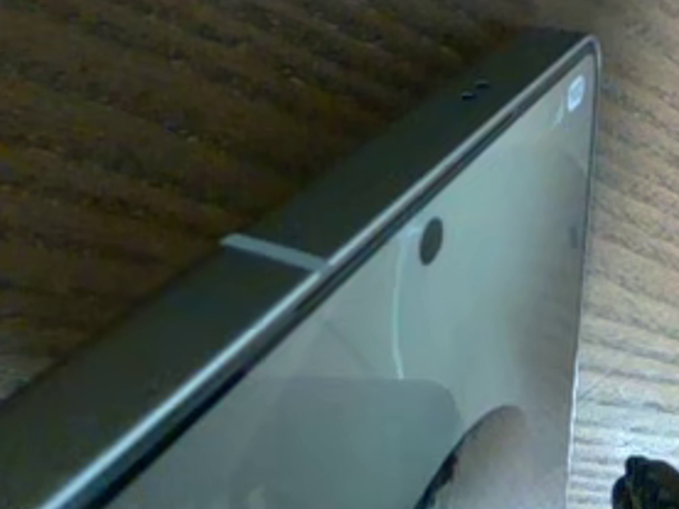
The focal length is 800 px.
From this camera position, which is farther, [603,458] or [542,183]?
[603,458]

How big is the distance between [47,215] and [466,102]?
0.04m

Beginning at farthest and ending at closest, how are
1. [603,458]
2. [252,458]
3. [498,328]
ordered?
1. [603,458]
2. [498,328]
3. [252,458]

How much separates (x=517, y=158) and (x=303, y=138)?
0.071 ft

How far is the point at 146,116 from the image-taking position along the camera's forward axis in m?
0.07

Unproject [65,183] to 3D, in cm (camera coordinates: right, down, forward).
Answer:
(-2.4, -0.7, 7.5)

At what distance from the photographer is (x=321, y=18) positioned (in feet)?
0.25

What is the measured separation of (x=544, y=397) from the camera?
0.10 metres

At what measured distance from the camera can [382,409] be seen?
0.07m

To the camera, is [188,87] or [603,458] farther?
[603,458]

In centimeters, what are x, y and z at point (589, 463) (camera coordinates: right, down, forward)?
(4.1, 3.5, 13.0)

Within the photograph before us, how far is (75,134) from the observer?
0.240ft

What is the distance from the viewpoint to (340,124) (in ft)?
0.27

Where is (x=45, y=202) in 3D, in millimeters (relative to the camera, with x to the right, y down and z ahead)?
(-26, -5, 75)

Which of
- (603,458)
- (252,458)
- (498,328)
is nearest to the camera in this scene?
(252,458)

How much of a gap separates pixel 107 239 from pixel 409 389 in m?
0.03

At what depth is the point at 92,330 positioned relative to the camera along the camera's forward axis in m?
0.08

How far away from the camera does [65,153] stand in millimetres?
74

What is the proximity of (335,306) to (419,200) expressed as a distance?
12mm

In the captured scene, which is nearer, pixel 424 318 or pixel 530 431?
pixel 424 318

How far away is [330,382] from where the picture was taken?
6.6 centimetres

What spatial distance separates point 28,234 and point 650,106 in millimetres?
73

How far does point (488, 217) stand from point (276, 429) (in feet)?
0.10
